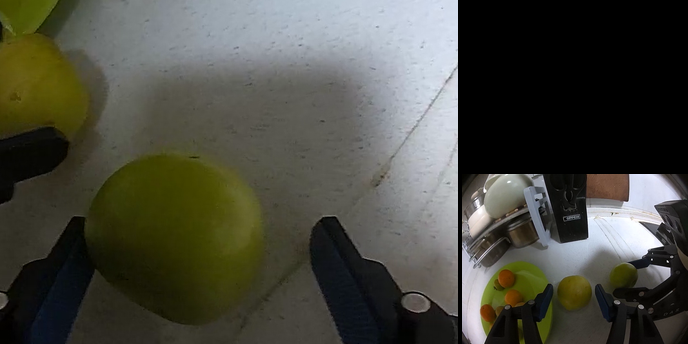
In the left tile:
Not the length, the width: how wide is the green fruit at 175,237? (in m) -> 0.047 m.
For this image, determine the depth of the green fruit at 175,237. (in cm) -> 8.8 cm.
